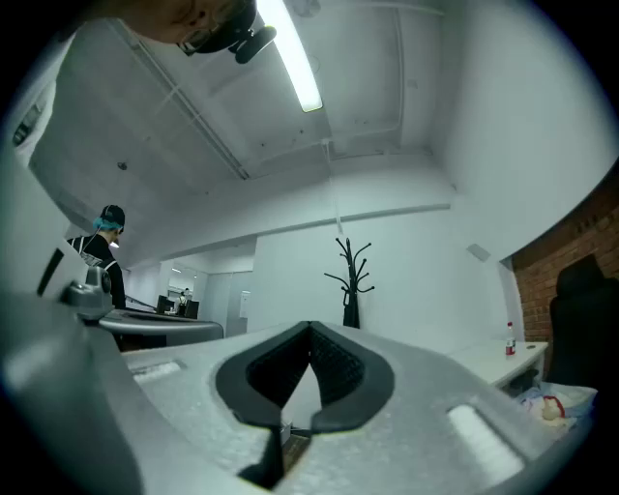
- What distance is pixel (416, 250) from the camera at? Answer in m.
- about 1.24 m
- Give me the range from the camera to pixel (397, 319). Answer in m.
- about 1.05 m
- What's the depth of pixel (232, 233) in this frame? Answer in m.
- about 2.10 m
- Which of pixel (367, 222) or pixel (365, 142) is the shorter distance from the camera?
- pixel (367, 222)
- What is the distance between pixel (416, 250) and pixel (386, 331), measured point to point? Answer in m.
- about 0.80 m
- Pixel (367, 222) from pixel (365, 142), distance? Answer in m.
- about 1.43 m
